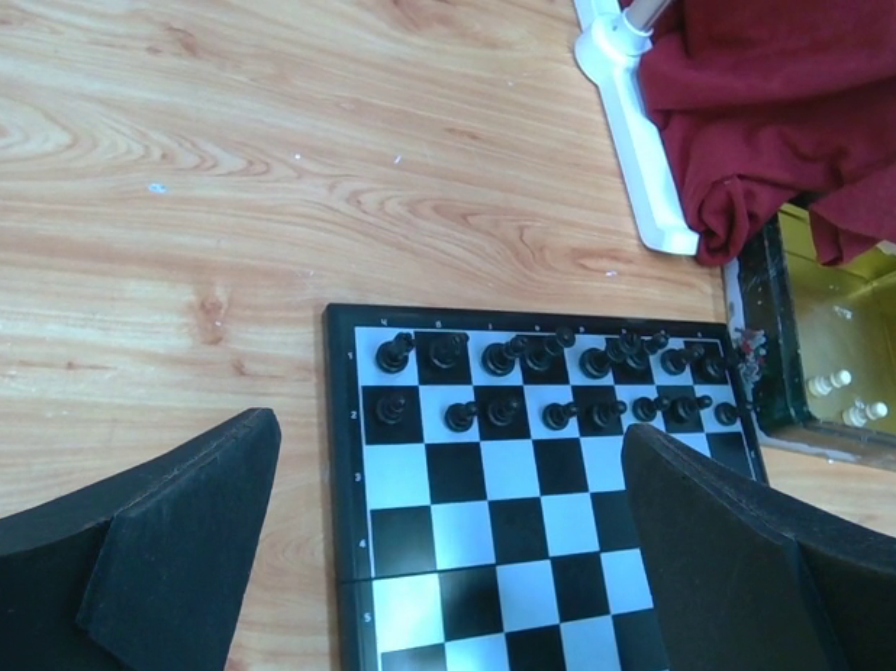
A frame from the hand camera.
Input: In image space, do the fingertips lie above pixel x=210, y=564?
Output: Yes.
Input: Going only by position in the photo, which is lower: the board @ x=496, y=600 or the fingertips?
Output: The board @ x=496, y=600.
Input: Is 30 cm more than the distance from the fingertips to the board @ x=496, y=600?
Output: Yes.
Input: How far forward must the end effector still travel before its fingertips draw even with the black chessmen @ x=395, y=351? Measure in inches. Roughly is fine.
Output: 5 in.
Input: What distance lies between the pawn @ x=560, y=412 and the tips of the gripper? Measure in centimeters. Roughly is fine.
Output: 22 cm.
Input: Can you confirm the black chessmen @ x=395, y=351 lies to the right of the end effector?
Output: No.
